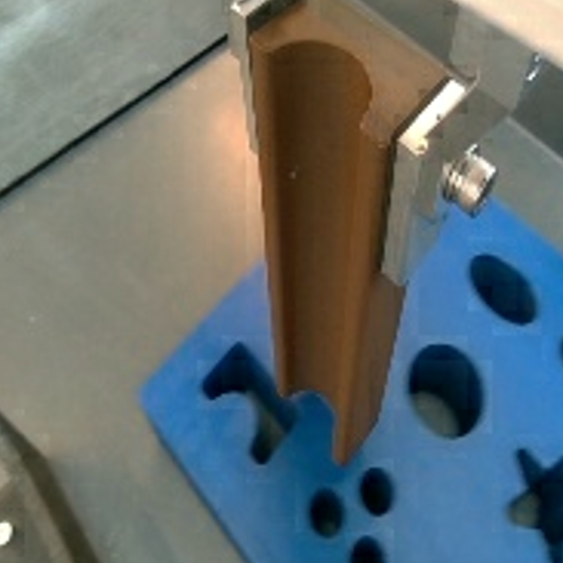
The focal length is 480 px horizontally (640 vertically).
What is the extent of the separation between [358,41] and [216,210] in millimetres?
271

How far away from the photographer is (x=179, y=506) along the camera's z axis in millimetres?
286

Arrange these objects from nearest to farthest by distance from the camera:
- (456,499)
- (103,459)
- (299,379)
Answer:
(299,379) < (456,499) < (103,459)

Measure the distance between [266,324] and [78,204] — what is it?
0.648 ft

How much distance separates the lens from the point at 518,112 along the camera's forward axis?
415mm

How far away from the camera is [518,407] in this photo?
0.826ft

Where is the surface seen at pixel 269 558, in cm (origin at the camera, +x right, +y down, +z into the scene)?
(-0.6, 9.8, 22.6)

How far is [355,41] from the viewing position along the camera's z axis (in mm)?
120

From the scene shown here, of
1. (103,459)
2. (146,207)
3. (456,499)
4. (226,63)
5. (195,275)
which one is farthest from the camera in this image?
(226,63)

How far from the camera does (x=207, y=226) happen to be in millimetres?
375

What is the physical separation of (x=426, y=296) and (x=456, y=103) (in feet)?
0.628

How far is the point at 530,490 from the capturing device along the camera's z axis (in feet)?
0.897

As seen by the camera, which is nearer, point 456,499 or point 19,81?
point 456,499

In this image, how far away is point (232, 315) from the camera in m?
0.284

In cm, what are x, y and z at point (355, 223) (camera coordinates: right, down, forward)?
(1.9, -1.1, 12.0)

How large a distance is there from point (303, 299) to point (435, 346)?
0.125 metres

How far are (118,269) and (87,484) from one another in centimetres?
11.9

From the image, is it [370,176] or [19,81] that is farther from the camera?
[19,81]

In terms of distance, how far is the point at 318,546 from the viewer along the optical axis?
0.227 metres

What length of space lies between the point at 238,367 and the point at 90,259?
0.148 metres

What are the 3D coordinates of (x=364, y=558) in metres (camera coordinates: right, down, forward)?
(0.043, 0.108, 0.246)

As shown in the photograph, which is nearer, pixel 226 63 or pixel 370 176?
pixel 370 176

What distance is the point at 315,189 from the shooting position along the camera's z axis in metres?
0.147
